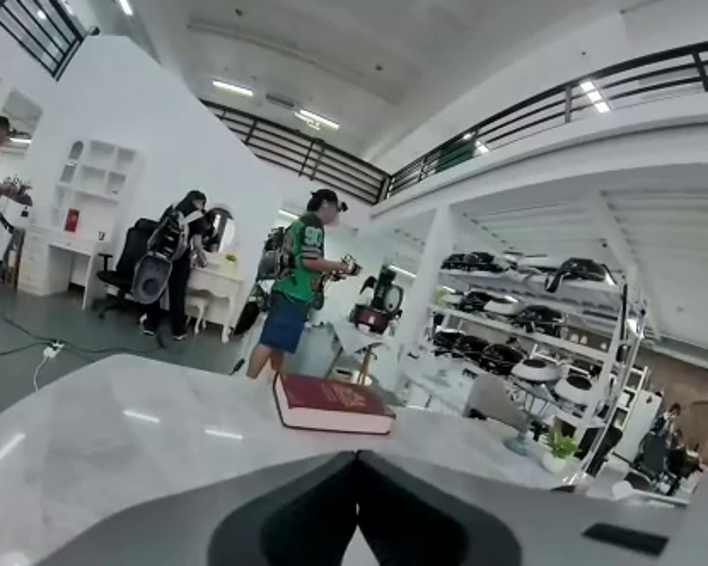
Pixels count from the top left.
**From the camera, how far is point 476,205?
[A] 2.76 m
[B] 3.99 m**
[A] 2.76 m

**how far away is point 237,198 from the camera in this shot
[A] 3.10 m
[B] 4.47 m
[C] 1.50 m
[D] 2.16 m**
[A] 3.10 m

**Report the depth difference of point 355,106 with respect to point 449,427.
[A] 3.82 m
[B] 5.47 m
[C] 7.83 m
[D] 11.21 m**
[B] 5.47 m

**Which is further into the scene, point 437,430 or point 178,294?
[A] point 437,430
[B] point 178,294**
[B] point 178,294

